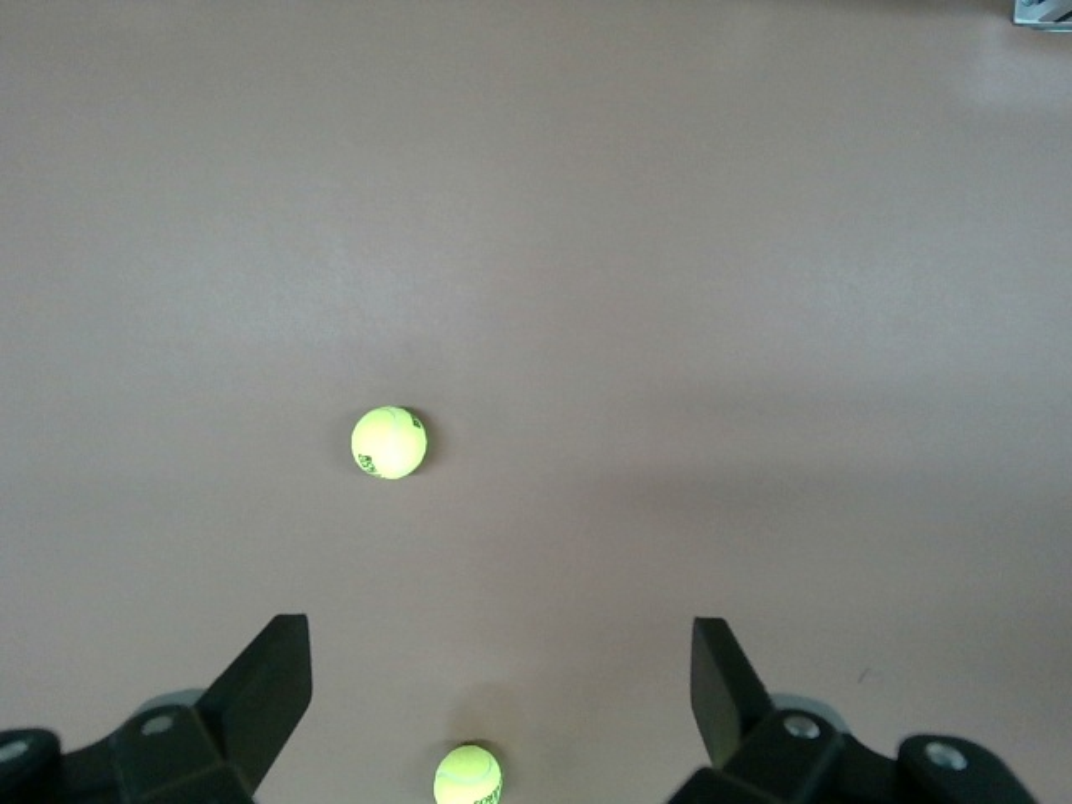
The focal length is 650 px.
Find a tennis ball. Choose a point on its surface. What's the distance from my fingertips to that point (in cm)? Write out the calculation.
Where the fingertips would meet: at (500, 654), depth ≈ 16.4 cm
Tennis ball: at (389, 443), depth ≈ 59.2 cm
Forward = object depth − fingertip depth = 59.2 − 16.4 = 42.8 cm
Right of the fingertips ≈ -12.8 cm
Down from the fingertips ≈ -3.1 cm
Straight-line distance = √(forward² + right² + down²) = √(42.8² + (-12.8)² + (-3.1)²) = 44.8 cm
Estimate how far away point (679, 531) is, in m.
0.660
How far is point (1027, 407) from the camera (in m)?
0.650
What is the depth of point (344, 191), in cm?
61.9
